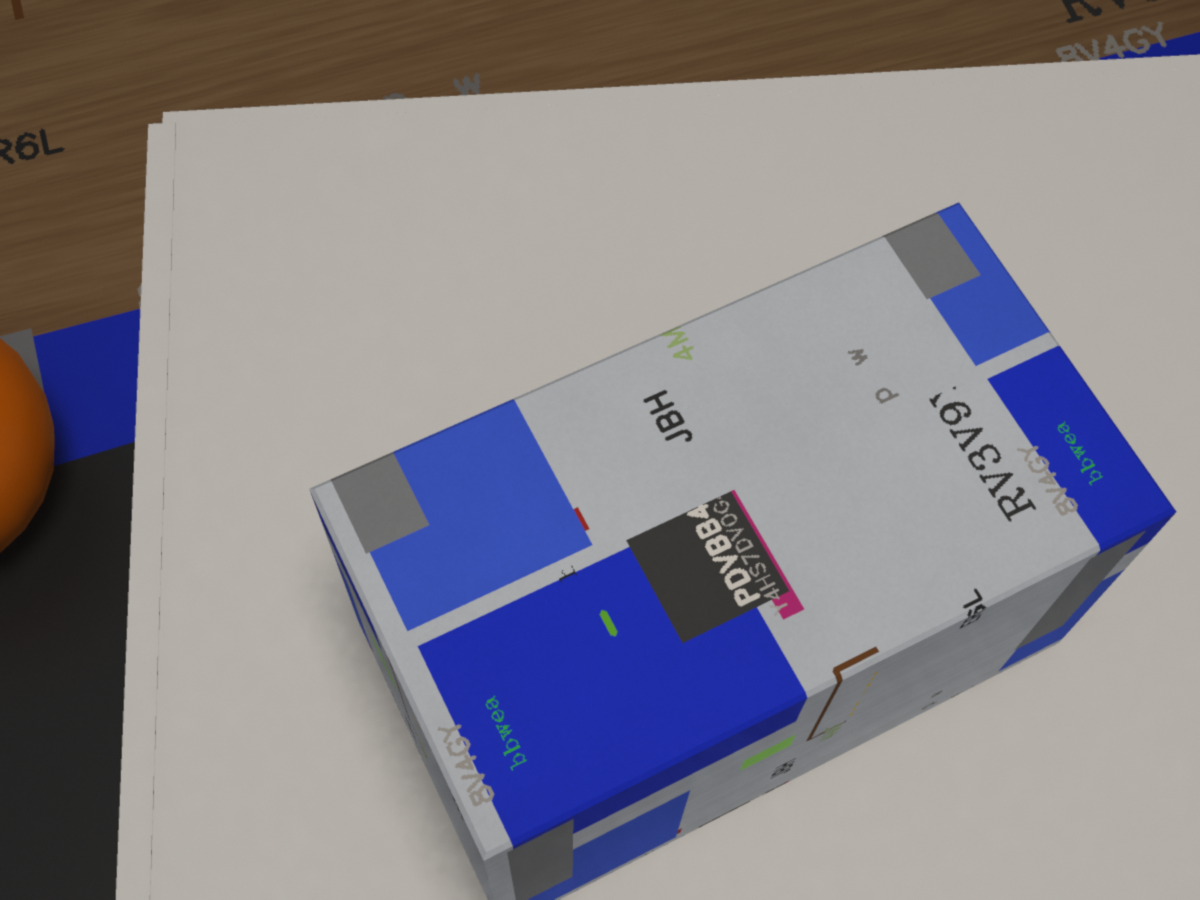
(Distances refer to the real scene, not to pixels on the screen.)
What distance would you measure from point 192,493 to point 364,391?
1.64 inches

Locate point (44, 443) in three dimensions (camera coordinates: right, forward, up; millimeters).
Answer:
(-166, 481, 2)

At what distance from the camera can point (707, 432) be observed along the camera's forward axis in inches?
10.40

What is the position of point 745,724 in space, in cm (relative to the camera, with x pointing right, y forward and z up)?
(2.2, 24.4, -4.2)

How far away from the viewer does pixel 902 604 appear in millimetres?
252

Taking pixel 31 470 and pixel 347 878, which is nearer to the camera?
pixel 347 878

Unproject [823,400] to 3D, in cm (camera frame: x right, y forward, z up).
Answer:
(3.7, 26.7, 0.8)

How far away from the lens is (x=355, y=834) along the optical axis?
12.04 inches

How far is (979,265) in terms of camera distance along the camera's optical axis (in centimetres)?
27.8

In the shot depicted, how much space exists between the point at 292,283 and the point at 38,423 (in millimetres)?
161

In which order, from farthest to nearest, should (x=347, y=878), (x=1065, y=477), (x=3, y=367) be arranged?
(x=3, y=367) → (x=347, y=878) → (x=1065, y=477)

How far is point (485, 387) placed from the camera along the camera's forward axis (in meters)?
0.346

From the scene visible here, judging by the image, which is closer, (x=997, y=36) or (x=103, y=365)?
(x=103, y=365)

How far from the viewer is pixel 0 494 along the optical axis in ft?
1.526

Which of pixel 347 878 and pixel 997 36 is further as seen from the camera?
pixel 997 36

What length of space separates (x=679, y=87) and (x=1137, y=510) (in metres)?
0.167

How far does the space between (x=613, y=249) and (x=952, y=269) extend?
10.2 cm

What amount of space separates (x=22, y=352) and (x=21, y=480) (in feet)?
0.282

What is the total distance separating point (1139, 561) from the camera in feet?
1.088

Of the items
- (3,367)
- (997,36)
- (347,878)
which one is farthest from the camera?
(997,36)

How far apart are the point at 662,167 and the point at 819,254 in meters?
0.042

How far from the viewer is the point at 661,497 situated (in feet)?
0.850

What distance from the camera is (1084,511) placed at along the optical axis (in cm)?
25.9
